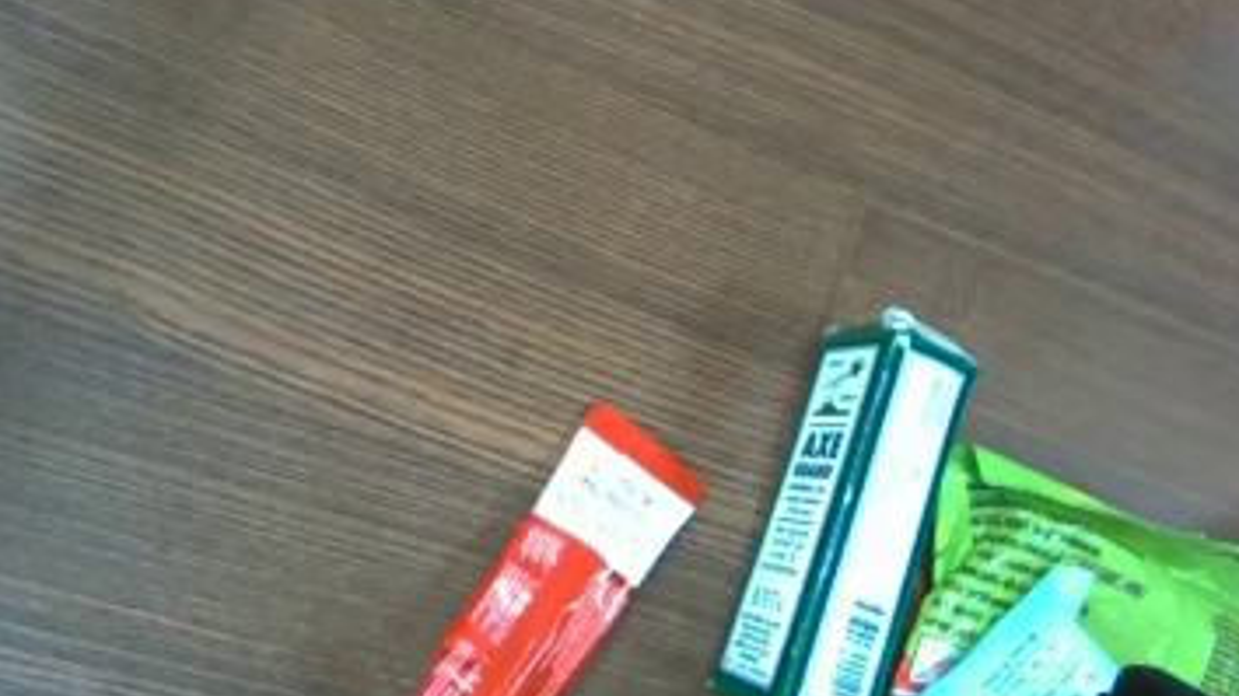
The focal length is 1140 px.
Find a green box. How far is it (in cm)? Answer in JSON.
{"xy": [845, 557], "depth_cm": 25.2}
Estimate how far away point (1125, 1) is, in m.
0.335
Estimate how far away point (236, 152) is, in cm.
26.1
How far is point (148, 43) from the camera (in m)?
0.258
